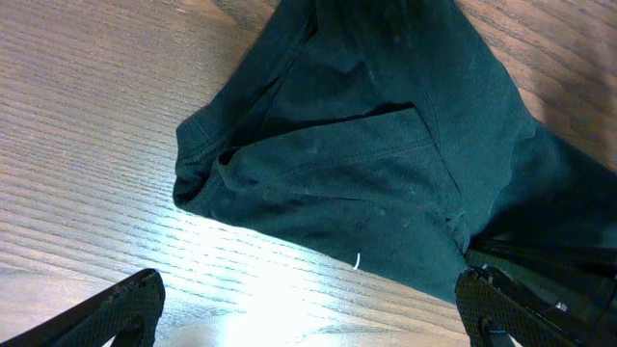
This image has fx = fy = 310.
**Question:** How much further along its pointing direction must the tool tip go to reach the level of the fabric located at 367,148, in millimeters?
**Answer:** roughly 111mm

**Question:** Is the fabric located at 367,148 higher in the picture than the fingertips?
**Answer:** yes

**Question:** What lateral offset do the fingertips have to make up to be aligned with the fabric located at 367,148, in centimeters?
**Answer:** right by 3.6cm

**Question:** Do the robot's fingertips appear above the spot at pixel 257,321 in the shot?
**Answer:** yes

